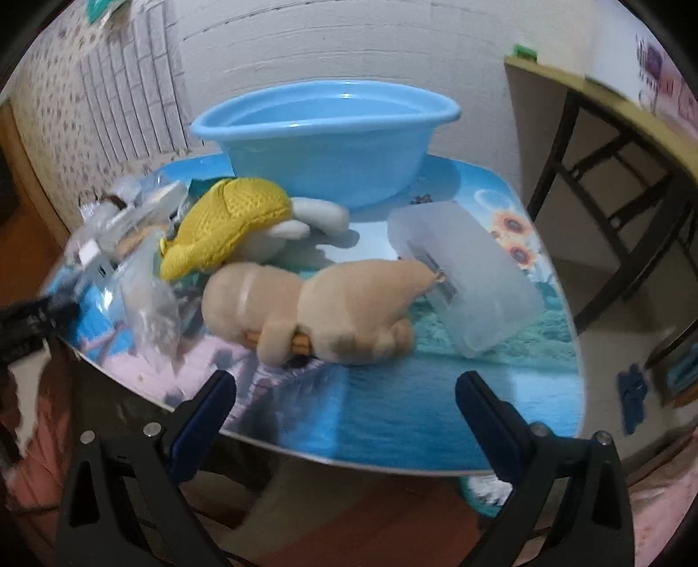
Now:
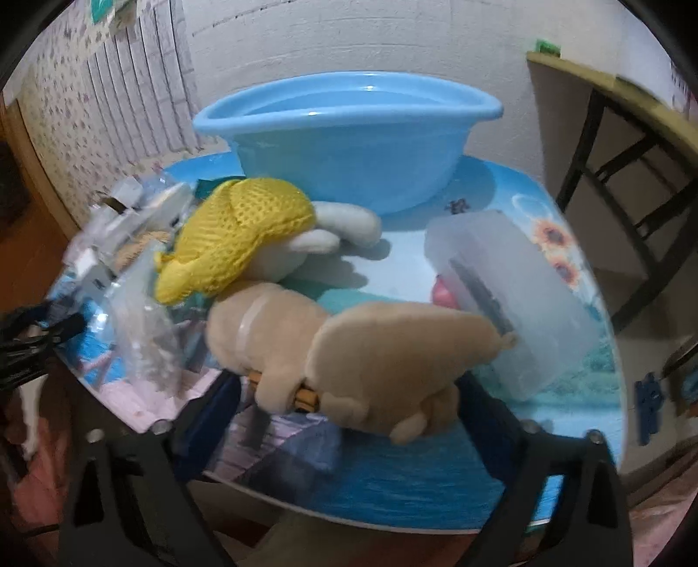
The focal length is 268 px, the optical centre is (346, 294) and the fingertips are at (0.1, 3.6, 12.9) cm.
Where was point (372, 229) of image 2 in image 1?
[341, 220]
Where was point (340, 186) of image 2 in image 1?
[316, 184]
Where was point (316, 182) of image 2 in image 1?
[295, 181]
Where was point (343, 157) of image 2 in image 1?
[318, 160]
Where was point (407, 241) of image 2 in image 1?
[373, 231]
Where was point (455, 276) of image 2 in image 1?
[410, 255]
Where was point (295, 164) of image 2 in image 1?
[278, 166]
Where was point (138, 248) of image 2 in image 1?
[139, 239]
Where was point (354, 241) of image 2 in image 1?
[325, 231]
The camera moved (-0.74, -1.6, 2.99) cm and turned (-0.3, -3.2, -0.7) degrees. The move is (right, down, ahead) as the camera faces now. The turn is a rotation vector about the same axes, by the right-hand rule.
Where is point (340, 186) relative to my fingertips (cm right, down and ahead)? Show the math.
Match in image 1: (316, 184)
Lens distortion: small
With the camera's turn undone = (316, 184) rotated by (0.3, 3.2, 0.7) degrees = (332, 183)
Parallax in x = 332 - 340 = -8 px, too small to triangulate
Depth ≈ 16.0 cm
Right of the camera ≈ -0.4 cm
Down from the camera ≈ -6.8 cm
Offset = (right, down, depth) - fingertips = (-0.4, -6.8, 16.0) - (0.1, 3.6, 12.9) = (-0.5, -10.4, 3.1) cm
Between the fingers? no
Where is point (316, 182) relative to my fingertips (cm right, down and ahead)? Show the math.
Match in image 1: (295, 181)
Lens distortion: small
With the camera's turn undone = (295, 181) rotated by (0.3, 3.2, 0.7) degrees = (312, 180)
Parallax in x = 312 - 316 = -4 px, too small to triangulate
Depth ≈ 15.9 cm
Right of the camera ≈ -1.9 cm
Down from the camera ≈ -7.1 cm
Offset = (right, down, depth) - fingertips = (-1.9, -7.1, 15.9) - (0.1, 3.6, 12.9) = (-2.0, -10.7, 3.0) cm
Between the fingers? no
